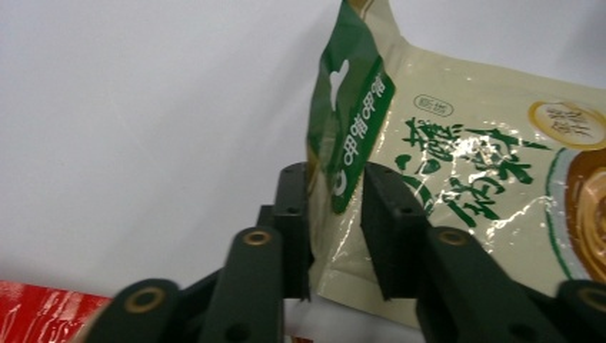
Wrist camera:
If I'm looking through this camera, how far away is the surface at <403, 119>? Tell me briefly.

Close to 5.3 inches.

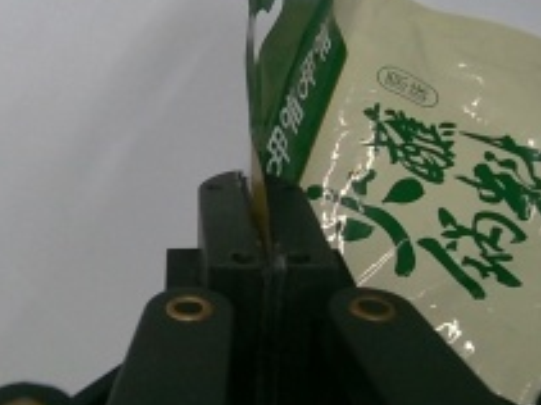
If I'm looking through this camera, how far away is the surface at <301, 278>? Tell me briefly.

Close to 3.2 inches.

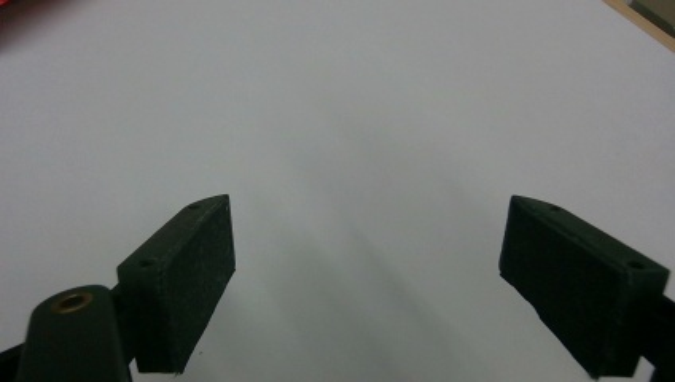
If I'm looking through this camera, how far away is the surface at <475, 344>? Tell me briefly.

Close to 5.2 inches.

